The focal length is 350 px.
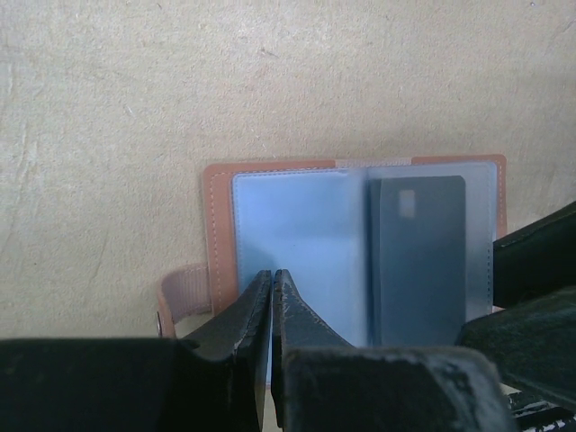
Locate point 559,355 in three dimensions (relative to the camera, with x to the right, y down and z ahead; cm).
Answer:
(6.5, 3.3, 8.4)

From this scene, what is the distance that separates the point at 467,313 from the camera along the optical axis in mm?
124

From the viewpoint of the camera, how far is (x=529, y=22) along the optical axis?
0.19m

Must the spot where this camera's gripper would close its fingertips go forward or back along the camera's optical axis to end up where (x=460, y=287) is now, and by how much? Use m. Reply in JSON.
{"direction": "back", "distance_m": 0.022}

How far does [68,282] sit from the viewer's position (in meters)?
0.14

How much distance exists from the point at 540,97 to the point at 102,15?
221mm

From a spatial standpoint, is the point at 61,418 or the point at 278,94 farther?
the point at 278,94

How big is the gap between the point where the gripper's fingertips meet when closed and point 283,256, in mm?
12

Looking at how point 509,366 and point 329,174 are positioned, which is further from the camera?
point 329,174

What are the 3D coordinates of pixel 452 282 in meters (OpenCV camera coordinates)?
(0.059, 0.023, 0.128)

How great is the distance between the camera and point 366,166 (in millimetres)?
168

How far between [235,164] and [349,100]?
0.06 metres

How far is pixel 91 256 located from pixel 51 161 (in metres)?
0.04

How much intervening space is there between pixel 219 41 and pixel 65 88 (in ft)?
0.20

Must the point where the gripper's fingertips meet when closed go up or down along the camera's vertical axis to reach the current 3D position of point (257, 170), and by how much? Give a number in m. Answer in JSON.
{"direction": "up", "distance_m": 0.046}

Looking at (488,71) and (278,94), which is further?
(488,71)

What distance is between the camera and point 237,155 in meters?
0.15

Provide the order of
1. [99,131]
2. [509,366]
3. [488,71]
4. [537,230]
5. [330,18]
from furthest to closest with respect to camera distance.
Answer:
[488,71], [330,18], [99,131], [537,230], [509,366]

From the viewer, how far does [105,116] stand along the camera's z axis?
13.5 cm

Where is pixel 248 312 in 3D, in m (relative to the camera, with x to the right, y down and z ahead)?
(-0.012, 0.025, 0.095)

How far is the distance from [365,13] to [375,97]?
0.126 feet

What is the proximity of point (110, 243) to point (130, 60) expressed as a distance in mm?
72

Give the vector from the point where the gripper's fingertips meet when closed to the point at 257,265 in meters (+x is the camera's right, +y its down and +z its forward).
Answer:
(-0.007, -0.004, 0.006)

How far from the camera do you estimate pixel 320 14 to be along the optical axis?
0.15 meters

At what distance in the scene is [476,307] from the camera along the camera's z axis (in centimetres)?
12.3

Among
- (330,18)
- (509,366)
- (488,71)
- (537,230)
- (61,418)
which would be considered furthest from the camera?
(488,71)

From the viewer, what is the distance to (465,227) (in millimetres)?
124
